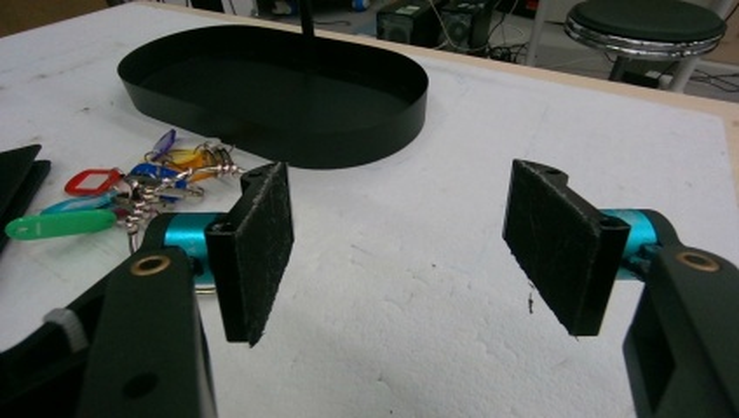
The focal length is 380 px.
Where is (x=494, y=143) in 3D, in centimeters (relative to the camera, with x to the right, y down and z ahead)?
(9.3, -4.8, 28.3)

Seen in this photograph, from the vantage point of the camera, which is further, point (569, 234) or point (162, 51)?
point (162, 51)

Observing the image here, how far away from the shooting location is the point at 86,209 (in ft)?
0.736

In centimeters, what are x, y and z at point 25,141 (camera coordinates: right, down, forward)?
(-28.0, -5.4, 30.6)

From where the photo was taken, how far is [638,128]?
0.295 meters

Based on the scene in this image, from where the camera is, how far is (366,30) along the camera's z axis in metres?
2.388

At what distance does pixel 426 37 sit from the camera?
1.601m

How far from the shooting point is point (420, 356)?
16.4 cm

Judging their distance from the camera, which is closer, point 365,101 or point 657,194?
point 657,194

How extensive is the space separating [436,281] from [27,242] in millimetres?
238

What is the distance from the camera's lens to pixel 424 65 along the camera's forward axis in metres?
0.396

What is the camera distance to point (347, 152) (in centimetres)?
25.6

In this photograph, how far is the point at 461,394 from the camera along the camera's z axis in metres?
0.152

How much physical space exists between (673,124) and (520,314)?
0.780ft

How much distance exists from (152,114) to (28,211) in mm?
120

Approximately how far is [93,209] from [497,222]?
24.0cm

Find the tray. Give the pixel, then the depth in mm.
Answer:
[271, 82], 371 mm

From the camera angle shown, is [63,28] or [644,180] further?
[63,28]
